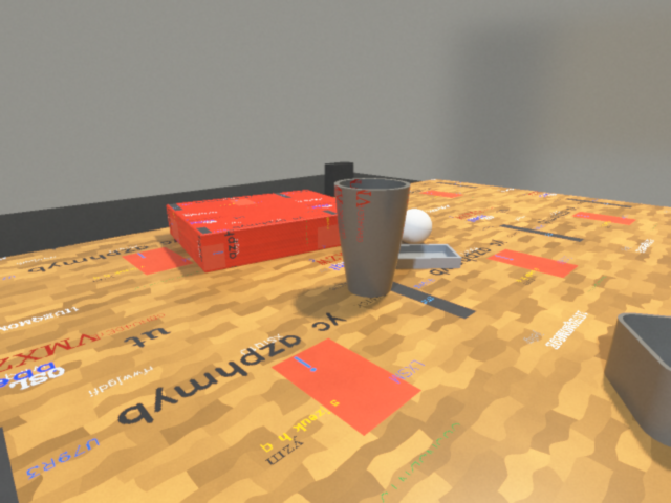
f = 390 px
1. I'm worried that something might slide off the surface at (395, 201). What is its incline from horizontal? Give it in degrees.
86°
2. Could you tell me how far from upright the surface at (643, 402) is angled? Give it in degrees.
0°
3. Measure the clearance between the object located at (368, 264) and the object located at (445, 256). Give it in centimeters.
2.9 centimetres
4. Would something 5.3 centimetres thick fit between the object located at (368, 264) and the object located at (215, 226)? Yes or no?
yes
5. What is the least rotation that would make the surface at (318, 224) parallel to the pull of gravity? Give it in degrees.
0°
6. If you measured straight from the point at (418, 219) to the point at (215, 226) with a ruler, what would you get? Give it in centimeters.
21.1 centimetres
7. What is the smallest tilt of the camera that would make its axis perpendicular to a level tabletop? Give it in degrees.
71°
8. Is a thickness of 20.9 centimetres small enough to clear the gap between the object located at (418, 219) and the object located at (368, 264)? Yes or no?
no
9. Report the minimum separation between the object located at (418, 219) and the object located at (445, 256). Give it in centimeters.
1.8 centimetres
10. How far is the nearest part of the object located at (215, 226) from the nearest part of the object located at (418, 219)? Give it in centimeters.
2.8 centimetres
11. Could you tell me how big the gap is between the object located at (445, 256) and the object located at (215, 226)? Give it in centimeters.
4.7 centimetres
